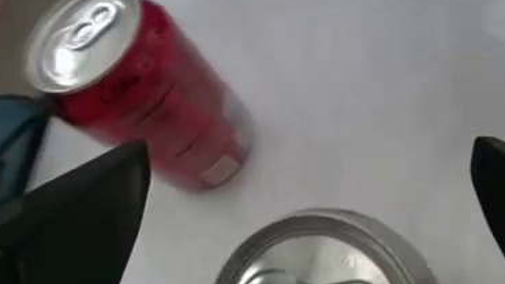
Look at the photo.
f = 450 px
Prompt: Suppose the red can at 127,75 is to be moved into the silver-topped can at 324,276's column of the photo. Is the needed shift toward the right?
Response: Yes

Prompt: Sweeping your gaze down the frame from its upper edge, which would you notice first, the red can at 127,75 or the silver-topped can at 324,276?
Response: The red can

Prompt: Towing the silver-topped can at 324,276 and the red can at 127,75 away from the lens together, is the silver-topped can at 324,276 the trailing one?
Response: Yes

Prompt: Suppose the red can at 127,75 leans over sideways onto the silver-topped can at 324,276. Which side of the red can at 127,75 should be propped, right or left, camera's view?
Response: Right

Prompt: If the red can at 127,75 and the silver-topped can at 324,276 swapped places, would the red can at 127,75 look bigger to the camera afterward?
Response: Yes

